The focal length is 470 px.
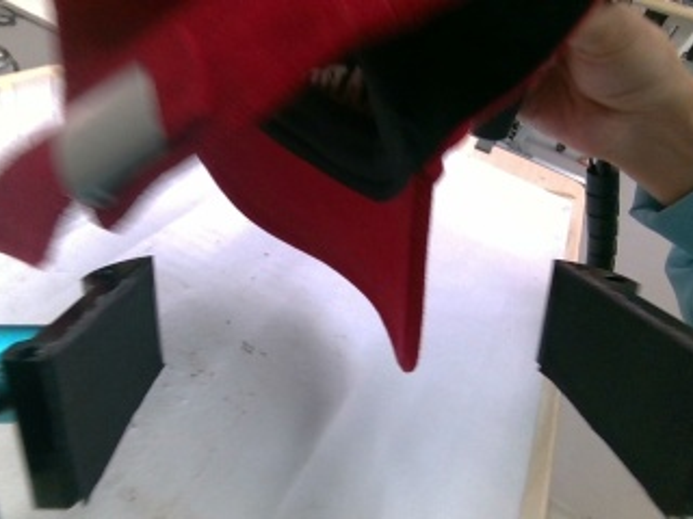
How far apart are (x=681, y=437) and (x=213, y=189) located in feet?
1.142

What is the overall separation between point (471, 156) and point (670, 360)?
1.642 ft

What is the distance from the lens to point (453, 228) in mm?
425

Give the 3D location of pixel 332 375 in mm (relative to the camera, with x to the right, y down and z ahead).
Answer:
(-9, 66, 270)

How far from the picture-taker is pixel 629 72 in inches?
8.91

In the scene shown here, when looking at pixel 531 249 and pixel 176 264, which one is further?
pixel 531 249

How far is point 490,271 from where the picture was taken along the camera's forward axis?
1.278 ft

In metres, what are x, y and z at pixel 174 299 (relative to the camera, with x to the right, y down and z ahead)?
(-0.105, 0.025, 0.278)

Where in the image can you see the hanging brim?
(386, 249)

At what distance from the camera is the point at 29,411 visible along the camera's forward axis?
62 millimetres

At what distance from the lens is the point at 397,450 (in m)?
0.246

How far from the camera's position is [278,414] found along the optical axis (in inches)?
9.54

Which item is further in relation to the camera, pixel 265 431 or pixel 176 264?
pixel 176 264

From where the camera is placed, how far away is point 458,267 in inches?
15.06

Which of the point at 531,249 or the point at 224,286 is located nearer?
the point at 224,286

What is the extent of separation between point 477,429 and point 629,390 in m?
0.204

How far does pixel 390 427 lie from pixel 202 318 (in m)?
0.124

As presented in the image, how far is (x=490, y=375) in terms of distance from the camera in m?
0.305
